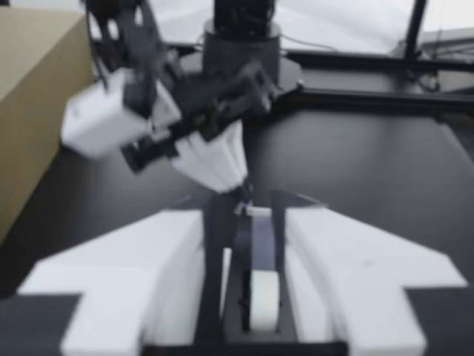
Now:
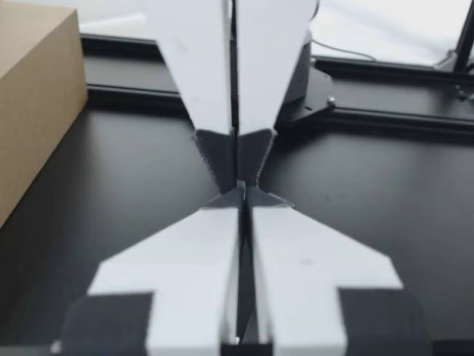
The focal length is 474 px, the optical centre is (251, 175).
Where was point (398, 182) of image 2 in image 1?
[357, 143]
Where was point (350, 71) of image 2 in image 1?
[317, 61]
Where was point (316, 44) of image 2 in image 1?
[285, 38]
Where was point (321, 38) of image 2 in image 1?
[288, 34]
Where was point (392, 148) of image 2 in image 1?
[352, 119]
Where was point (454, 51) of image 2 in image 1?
[403, 41]
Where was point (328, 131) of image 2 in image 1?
[299, 109]
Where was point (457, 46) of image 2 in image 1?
[405, 36]
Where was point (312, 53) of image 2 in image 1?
[283, 46]
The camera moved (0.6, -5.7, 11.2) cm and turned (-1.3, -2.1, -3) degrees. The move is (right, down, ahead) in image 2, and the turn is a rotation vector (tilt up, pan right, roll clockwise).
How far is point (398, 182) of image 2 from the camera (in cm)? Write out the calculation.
In image 1: (357, 143)
Lens distortion: small
Without the rotation = (357, 143) rotated by (1.3, 2.1, 3) degrees = (377, 138)
Disparity in y = 138 - 182 = -44 px
Pixels from centre = 138 - 175 = -37 px
Depth = (focal length · move down - pixels from centre · move ahead) / disparity = (474 · (-5.7) - (-37) · 11.2) / (-44) = (-2701.8 - (-414.4)) / (-44) = -2287.4 / (-44) = 52.0 cm
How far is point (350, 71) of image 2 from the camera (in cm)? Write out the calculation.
In image 1: (317, 61)
Lens distortion: small
Without the rotation = (317, 61) rotated by (1.3, 2.1, 3) degrees = (341, 53)
Disparity in y = 53 - 71 = -18 px
Pixels from centre = 53 - 175 = -122 px
Depth = (focal length · move down - pixels from centre · move ahead) / disparity = (474 · (-5.7) - (-122) · 11.2) / (-18) = (-2701.8 - (-1366.4)) / (-18) = -1335.4 / (-18) = 74.2 cm
